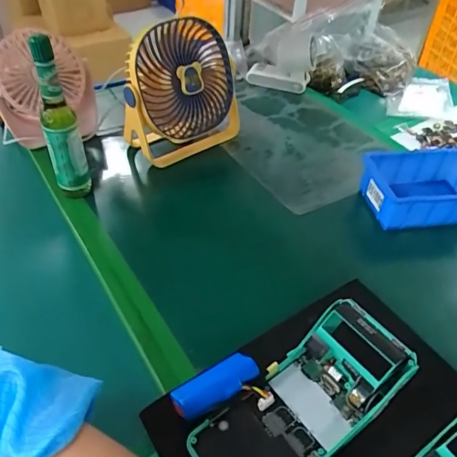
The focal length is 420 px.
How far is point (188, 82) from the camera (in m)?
0.547
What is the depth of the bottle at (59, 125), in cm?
47.4
